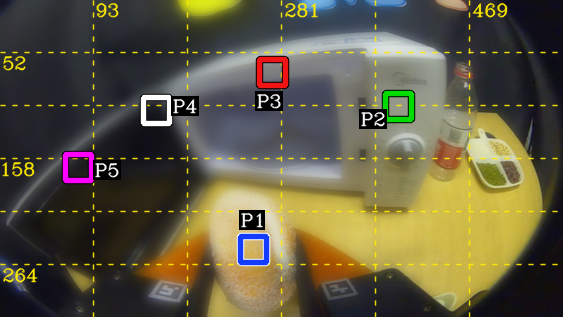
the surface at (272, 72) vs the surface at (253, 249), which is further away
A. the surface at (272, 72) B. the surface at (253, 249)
A
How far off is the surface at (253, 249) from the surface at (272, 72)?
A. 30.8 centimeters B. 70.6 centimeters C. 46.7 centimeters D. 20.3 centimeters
D
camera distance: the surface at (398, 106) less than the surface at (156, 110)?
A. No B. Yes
B
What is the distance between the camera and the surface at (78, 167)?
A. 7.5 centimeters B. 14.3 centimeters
B
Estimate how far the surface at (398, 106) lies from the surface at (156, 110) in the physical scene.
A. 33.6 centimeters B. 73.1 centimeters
A
